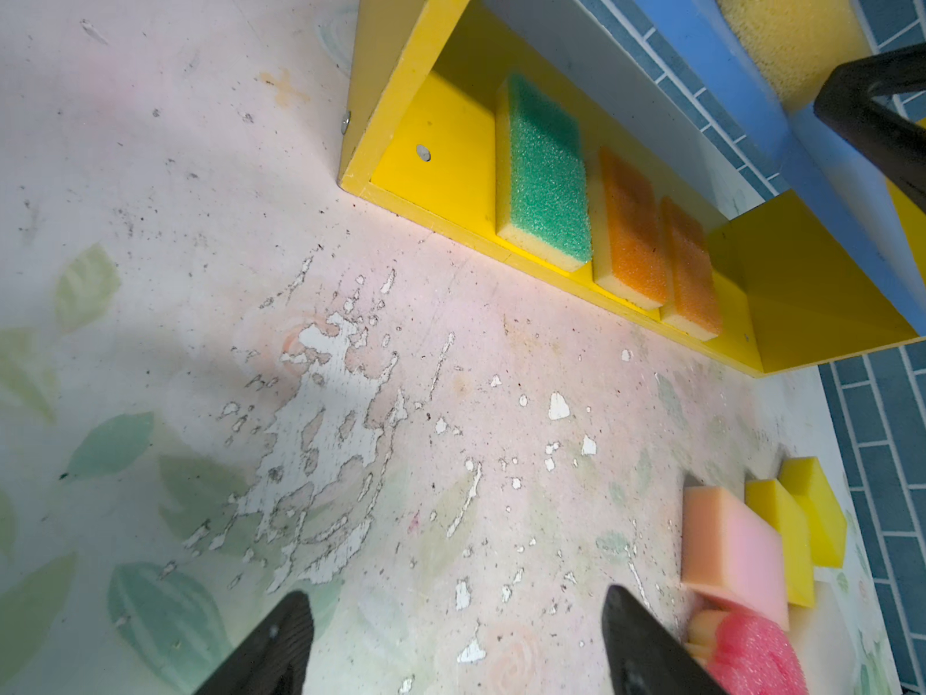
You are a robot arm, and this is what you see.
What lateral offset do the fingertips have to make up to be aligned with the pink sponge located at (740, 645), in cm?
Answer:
19.3 cm to the right, approximately.
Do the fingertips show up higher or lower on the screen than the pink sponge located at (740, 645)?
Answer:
In the camera image, the fingertips appear higher than the pink sponge located at (740, 645).
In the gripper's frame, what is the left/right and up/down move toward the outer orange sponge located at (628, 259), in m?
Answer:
The in-plane displacement from the gripper axis to the outer orange sponge located at (628, 259) amounts to 0.135 m to the right and 0.032 m up.
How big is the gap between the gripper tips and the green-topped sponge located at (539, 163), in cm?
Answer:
25.1 cm away.
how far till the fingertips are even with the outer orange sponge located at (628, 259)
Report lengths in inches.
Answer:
The outer orange sponge located at (628, 259) is 9.3 in ahead.
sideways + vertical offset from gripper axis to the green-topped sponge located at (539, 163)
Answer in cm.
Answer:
The alignment correction needed for the green-topped sponge located at (539, 163) in the tool frame is 6.0 cm to the right and 9.2 cm up.
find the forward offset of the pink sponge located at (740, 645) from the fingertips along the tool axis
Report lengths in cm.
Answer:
9.4 cm along the approach axis.
